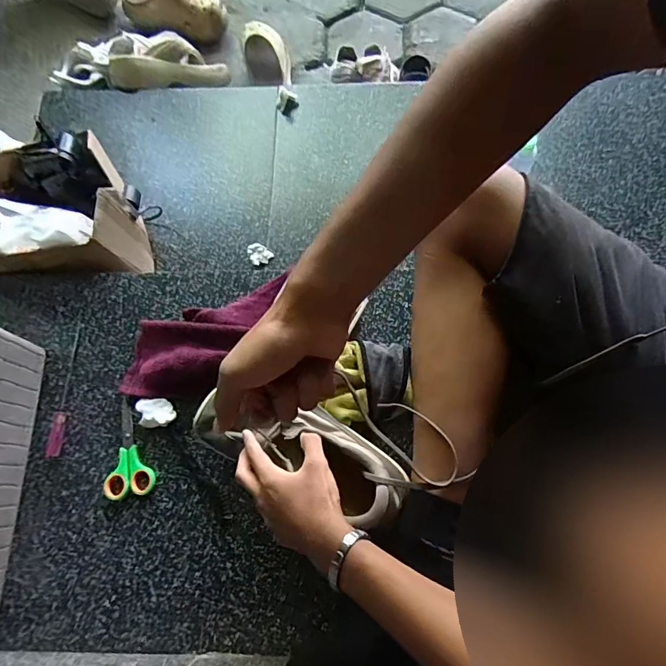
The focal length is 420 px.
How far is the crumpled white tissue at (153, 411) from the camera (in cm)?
55.8
